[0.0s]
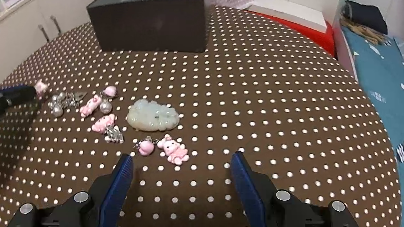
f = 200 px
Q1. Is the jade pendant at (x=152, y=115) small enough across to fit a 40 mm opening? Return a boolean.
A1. true

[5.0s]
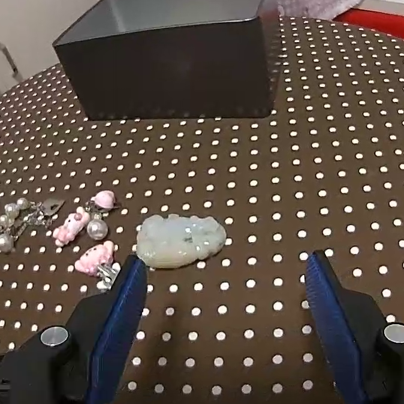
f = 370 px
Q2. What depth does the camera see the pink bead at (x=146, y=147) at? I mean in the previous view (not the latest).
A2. ~145 mm

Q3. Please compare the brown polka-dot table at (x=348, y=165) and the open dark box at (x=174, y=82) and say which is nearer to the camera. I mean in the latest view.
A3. the brown polka-dot table

